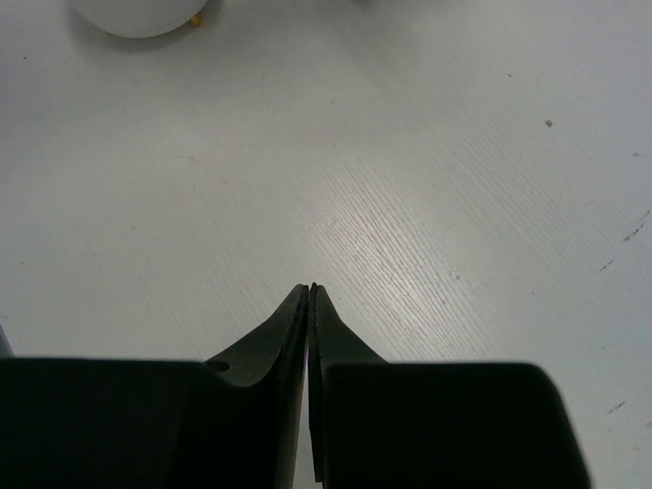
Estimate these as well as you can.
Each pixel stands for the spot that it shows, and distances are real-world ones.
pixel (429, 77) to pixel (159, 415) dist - 38 cm
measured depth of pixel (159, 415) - 3 cm
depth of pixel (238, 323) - 32 cm
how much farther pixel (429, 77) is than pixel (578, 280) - 5 cm
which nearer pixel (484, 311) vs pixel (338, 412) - pixel (338, 412)
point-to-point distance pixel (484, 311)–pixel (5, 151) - 45 cm
